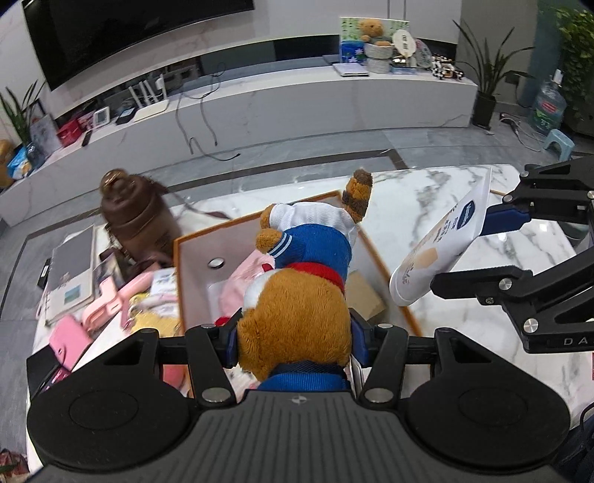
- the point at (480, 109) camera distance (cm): 131.1
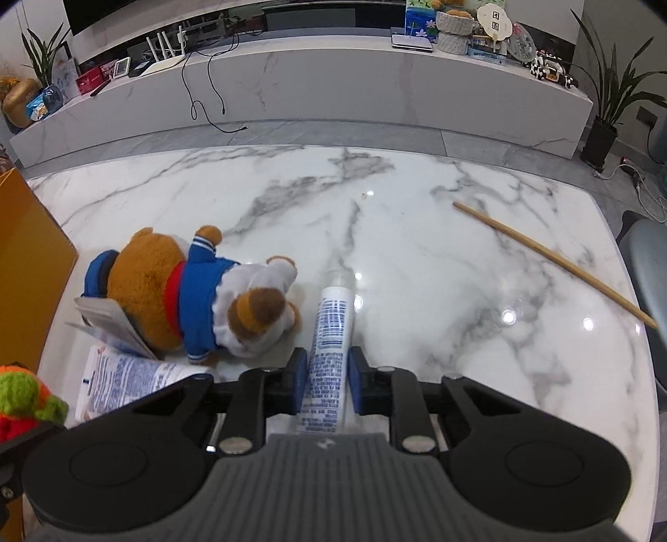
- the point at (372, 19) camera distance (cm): 94.1
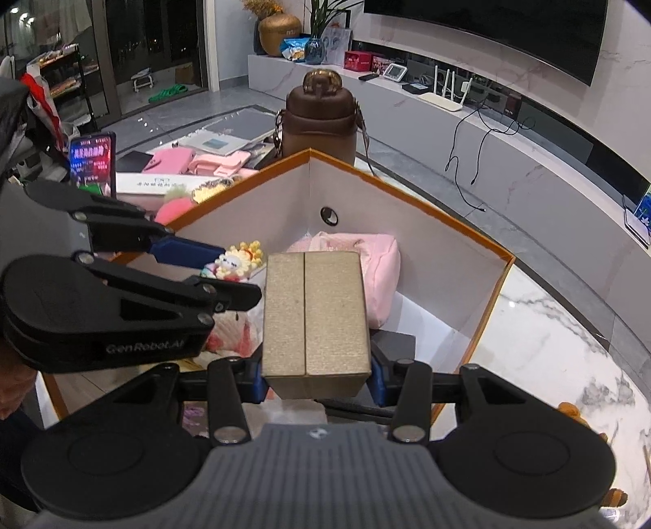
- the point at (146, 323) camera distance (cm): 9.3
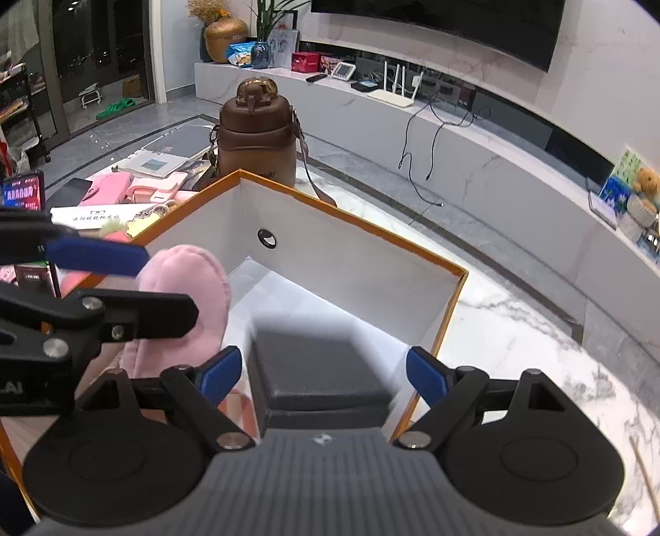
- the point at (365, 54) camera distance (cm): 129.0
